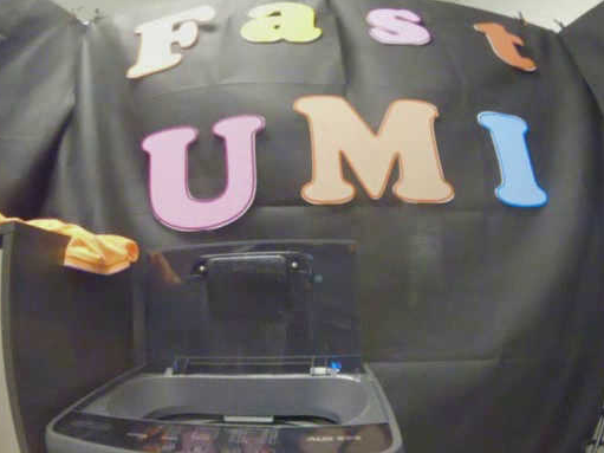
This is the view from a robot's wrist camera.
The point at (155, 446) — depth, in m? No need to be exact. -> 0.28 m
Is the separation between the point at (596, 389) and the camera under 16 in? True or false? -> false
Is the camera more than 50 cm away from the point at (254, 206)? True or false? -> true
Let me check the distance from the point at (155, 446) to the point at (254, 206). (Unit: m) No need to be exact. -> 0.60 m
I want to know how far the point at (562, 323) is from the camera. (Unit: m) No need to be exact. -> 0.73 m
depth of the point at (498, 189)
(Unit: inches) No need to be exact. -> 32 in
